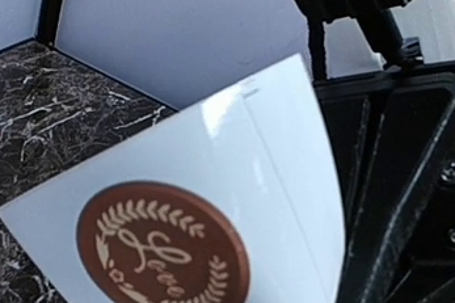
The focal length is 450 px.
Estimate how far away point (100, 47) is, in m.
0.77
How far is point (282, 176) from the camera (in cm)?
7.6
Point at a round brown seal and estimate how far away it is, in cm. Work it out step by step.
Location: (160, 249)
Edges: (79, 220), (249, 288)
Apparent span = √((249 − 79)² + (288 − 220)²) = 183 px
Actual span ≈ 3.1 cm
Distance = focal length × actual span / apparent span = 450 × 3.1 / 183 = 7.6 cm
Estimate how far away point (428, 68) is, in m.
0.14
